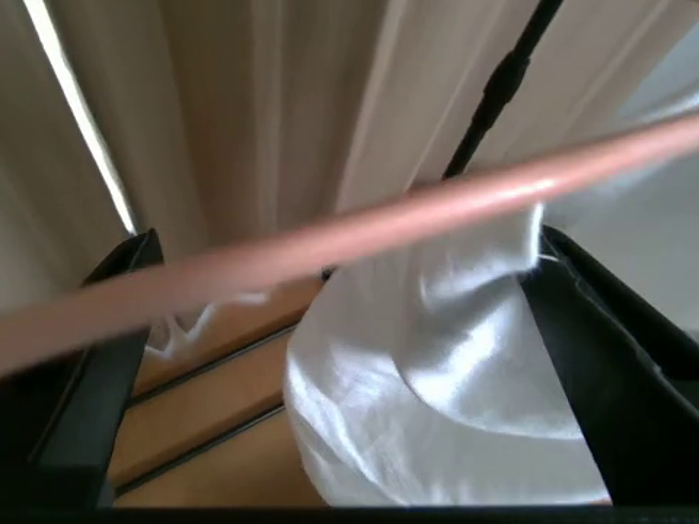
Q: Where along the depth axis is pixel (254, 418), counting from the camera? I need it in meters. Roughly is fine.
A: about 1.04 m
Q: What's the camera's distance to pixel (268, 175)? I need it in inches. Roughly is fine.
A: about 31 in
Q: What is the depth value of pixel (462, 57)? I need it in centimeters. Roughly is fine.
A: about 77 cm
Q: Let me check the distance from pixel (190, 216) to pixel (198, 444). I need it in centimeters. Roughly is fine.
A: about 53 cm
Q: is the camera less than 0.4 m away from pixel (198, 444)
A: nope
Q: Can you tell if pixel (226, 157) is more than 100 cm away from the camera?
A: nope
